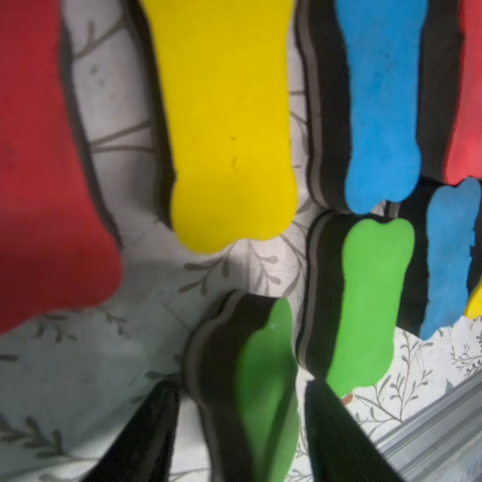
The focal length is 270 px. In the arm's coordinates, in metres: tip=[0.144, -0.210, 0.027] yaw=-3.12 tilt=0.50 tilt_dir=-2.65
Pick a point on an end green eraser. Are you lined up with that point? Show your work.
End green eraser: pixel (266, 354)
Going straight down, the gripper lands at: (237, 393)
Error right in the picture ≈ 0.004 m
Error up in the picture ≈ 0.020 m
Picture right, in the arm's axes = (cos(yaw), sin(yaw)) = (cos(-3.12), sin(-3.12)) = (-1.000, -0.022)
Picture up, in the arm's axes = (-sin(yaw), cos(yaw)) = (0.022, -1.000)
Move = error right × picture right + error up × picture up = 0.004 × (-1.000, -0.022) + 0.020 × (0.022, -1.000) = (-0.004, -0.020) m
New position = tip + move = (0.144, -0.210) + (-0.004, -0.020) = (0.140, -0.230) m
Distance to move = √((-0.004)² + (-0.020)²) = 0.02040 m
Lined up (within 0.02 m)? 0.02040 ≥ 0.02, so no
